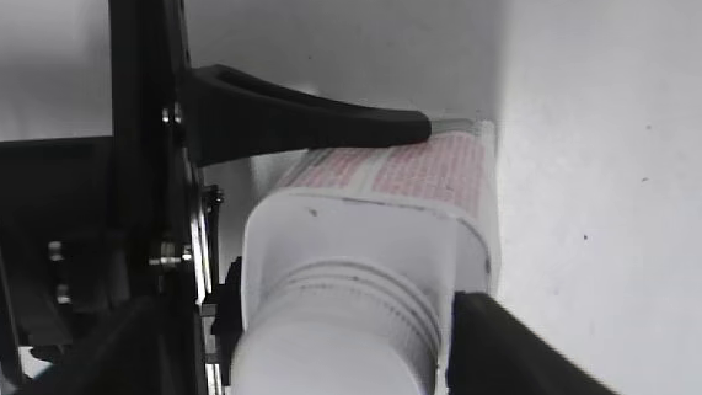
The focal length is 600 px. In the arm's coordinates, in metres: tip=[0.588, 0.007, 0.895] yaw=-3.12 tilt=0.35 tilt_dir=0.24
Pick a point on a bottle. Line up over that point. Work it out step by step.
Bottle: pixel (389, 204)
Where the gripper would land: (305, 340)
Error right in the picture ≈ 0.011 m
Error up in the picture ≈ 0.023 m
Picture right, in the arm's axes = (cos(yaw), sin(yaw)) = (cos(-3.12), sin(-3.12)) = (-1.000, -0.022)
Picture up, in the arm's axes = (-sin(yaw), cos(yaw)) = (0.022, -1.000)
Move = error right · picture right + error up · picture up = 0.011 · (-1.000, -0.022) + 0.023 · (0.022, -1.000) = (-0.010, -0.023) m
Target = tip + move = (0.588, 0.007) + (-0.010, -0.023) = (0.578, -0.016) m
Distance to move = √((-0.010)² + (-0.023)²) = 0.025 m
Lined up already (within 0.02 m)? 0.025 ≥ 0.02, so no
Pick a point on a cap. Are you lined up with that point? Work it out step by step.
Cap: pixel (335, 390)
Where the gripper would land: (305, 340)
Error right in the picture ≈ 0.011 m
Error up in the picture ≈ 0.004 m
Picture right, in the arm's axes = (cos(yaw), sin(yaw)) = (cos(-3.12), sin(-3.12)) = (-1.000, -0.022)
Picture up, in the arm's axes = (-sin(yaw), cos(yaw)) = (0.022, -1.000)
Move = error right · picture right + error up · picture up = 0.011 · (-1.000, -0.022) + 0.004 · (0.022, -1.000) = (-0.011, -0.004) m
Target = tip + move = (0.588, 0.007) + (-0.011, -0.004) = (0.577, 0.003) m
Distance to move = √((-0.011)² + (-0.004)²) = 0.012 m
Lined up (within 0.02 m)? 0.012 < 0.02, so yes
